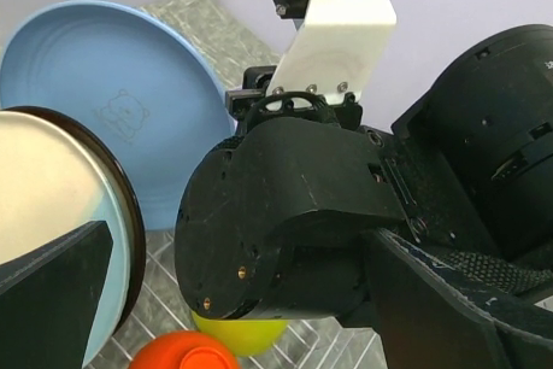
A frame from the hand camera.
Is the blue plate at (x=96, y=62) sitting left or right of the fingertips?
Easy: left.
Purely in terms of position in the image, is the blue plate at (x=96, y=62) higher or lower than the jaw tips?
In the image, the blue plate at (x=96, y=62) appears higher than the jaw tips.
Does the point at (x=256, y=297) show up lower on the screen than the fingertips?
Yes.
